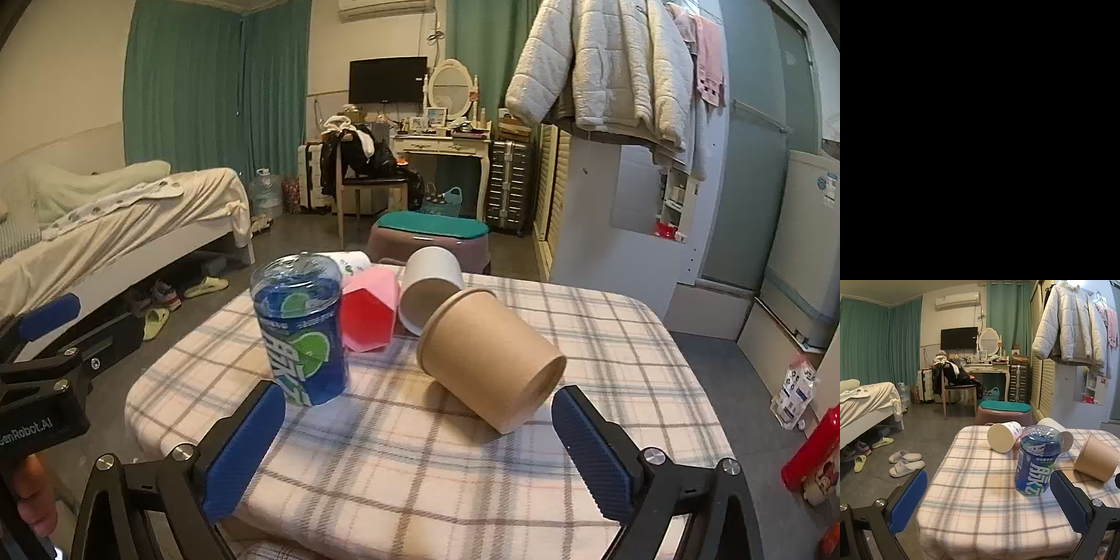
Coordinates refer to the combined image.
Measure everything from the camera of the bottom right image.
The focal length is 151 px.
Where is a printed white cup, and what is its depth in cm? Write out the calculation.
Position in the image: (1005, 436)
Edge pixels: (991, 425), (1015, 443)
Size in the image = sqrt((1015 - 991)^2 + (443 - 425)^2) = 30 px
True size: about 7.1 cm
Depth = focal length * true size / size in the image = 151 * 7.1 / 30 = 35.7 cm
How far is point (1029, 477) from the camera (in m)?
0.224
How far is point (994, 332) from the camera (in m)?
2.286
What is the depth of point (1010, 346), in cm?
239.4
